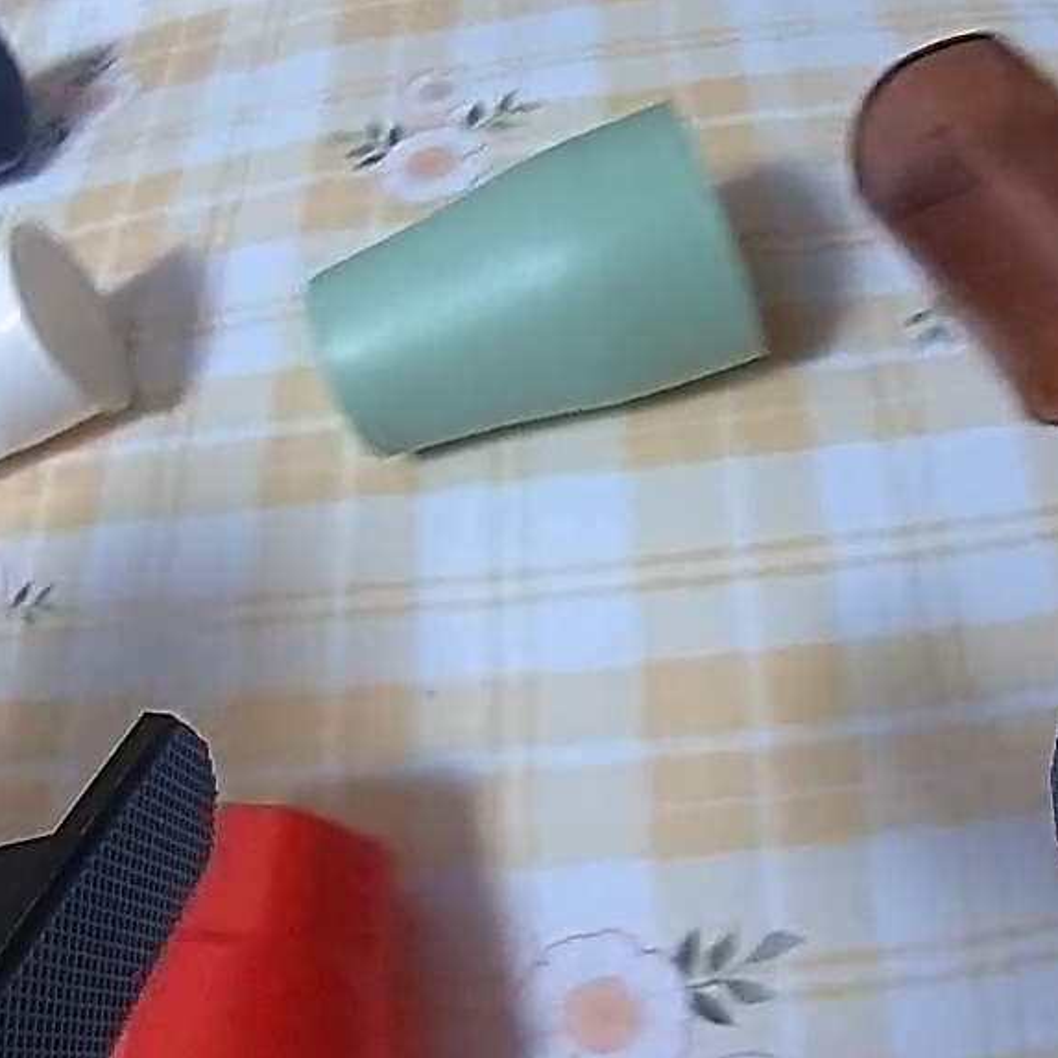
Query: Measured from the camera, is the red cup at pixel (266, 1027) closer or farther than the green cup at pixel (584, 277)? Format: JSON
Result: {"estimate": "closer"}
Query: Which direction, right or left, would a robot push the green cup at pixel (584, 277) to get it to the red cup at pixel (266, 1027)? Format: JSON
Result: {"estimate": "left"}
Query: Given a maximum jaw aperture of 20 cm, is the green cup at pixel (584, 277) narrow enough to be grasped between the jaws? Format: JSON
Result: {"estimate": true}
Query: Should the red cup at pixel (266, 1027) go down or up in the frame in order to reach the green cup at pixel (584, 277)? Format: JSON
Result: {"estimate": "up"}
